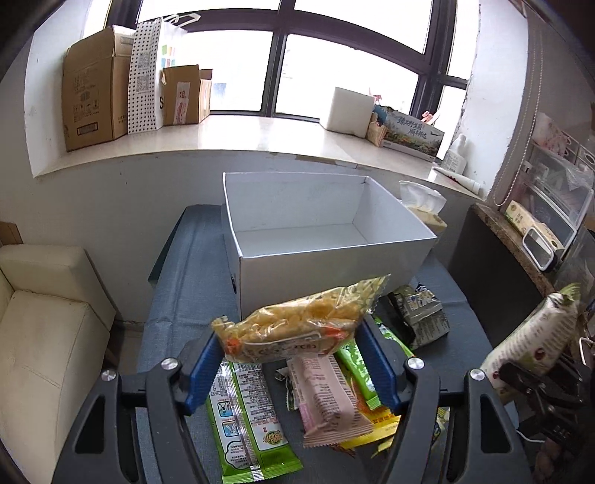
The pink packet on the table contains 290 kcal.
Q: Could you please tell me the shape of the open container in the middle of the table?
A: It is rectangular.
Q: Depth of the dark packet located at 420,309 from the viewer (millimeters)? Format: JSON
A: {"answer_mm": 293}
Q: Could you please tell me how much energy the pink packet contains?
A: 290 kcal
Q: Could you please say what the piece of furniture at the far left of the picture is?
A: A cream-coloured sofa or armchair
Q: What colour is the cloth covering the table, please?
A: Greyish blue
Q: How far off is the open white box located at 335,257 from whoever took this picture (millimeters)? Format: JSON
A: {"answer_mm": 240}
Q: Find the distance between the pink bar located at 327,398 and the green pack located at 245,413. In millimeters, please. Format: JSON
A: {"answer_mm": 88}
